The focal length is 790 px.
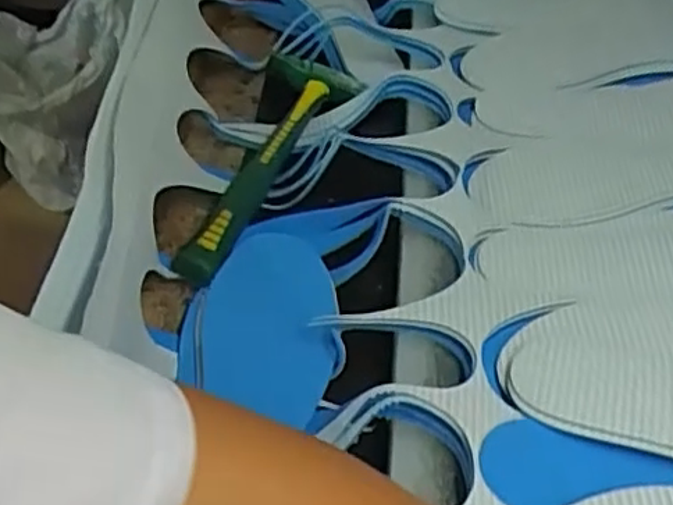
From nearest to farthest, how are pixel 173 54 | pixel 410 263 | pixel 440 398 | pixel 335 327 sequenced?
pixel 440 398, pixel 335 327, pixel 410 263, pixel 173 54

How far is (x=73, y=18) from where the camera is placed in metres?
1.559

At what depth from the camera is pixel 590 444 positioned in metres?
0.462

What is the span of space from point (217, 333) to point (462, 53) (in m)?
0.375

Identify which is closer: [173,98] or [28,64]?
[173,98]

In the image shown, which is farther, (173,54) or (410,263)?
(173,54)

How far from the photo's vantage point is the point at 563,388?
1.652 ft

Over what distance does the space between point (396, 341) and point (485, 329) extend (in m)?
0.059

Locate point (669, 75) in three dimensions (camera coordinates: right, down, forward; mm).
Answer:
(296, -157, 715)

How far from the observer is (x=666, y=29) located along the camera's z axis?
2.686ft

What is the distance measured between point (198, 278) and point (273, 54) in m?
0.273

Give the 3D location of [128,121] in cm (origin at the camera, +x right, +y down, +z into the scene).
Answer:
(-15.5, -9.7, 58.4)

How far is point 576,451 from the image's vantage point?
0.461 metres

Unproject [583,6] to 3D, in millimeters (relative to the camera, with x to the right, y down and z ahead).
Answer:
(252, -252, 819)

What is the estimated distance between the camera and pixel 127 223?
555mm

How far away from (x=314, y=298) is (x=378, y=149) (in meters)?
0.133

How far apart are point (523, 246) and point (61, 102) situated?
4.232ft

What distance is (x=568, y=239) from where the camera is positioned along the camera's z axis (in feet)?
1.955

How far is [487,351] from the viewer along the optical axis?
52.5 centimetres

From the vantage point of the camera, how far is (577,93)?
720 millimetres

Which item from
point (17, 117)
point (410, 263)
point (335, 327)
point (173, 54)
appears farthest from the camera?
point (17, 117)

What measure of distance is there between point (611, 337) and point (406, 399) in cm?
16.4

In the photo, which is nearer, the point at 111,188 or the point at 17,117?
the point at 111,188
